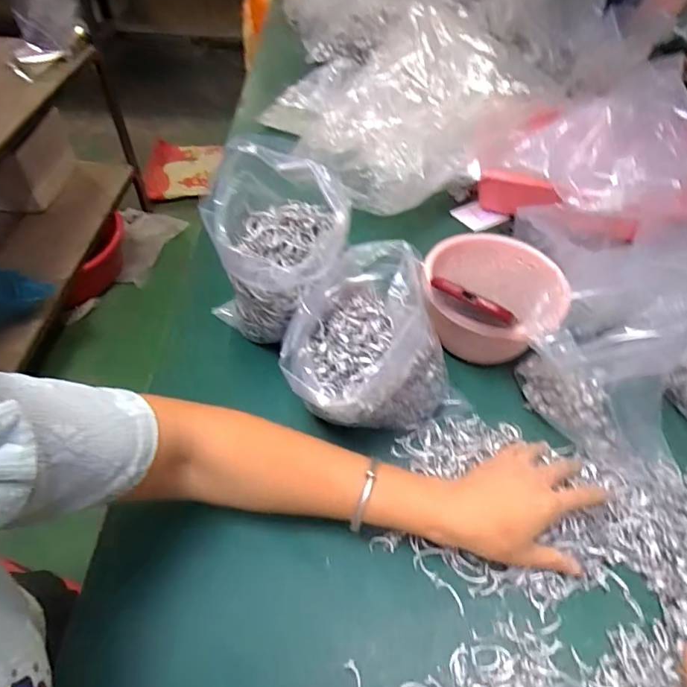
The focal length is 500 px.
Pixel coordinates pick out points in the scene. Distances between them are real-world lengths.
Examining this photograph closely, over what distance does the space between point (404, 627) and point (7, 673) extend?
0.26 m

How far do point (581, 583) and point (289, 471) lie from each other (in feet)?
0.84

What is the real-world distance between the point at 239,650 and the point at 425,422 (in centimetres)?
25.7

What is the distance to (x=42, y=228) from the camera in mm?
1511

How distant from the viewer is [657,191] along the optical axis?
0.58m

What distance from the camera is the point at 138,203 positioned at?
1.84 m

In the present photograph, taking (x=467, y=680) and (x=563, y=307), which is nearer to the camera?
(x=467, y=680)

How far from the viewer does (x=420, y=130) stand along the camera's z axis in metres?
0.64

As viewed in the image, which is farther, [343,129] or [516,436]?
[343,129]

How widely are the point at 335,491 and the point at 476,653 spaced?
0.16m

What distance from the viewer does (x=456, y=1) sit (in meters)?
1.02

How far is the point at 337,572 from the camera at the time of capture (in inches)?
15.97

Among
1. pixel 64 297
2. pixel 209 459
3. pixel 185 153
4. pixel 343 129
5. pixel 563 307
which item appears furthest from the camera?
pixel 185 153

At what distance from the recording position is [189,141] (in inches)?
81.87

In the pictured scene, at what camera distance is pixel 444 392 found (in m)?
0.50

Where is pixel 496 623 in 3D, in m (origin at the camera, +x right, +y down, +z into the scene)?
(0.118, 0.216, 0.387)

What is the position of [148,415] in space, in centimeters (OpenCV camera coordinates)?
(-13.0, 4.8, 32.8)

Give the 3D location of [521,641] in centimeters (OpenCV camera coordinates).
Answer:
(13.5, 22.6, 38.1)

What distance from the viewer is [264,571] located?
0.40 m

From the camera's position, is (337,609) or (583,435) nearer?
(337,609)

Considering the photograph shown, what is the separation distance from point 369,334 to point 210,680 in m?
0.29

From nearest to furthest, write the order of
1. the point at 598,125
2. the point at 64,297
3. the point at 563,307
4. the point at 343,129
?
the point at 563,307, the point at 598,125, the point at 343,129, the point at 64,297

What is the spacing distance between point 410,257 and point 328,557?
0.27m
